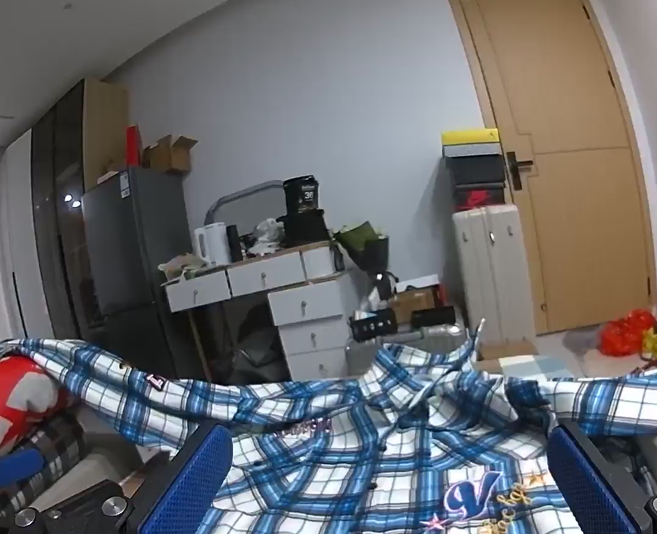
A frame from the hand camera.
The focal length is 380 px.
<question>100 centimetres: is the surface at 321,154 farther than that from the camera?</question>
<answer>Yes</answer>
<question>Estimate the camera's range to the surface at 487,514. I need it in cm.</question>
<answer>~25.2 centimetres</answer>
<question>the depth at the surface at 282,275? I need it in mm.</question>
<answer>~1640 millimetres</answer>
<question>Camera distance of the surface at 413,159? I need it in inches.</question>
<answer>~73.4 inches</answer>
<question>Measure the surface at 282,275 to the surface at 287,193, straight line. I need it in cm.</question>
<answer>~36.4 centimetres</answer>
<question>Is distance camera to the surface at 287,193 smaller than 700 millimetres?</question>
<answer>No</answer>
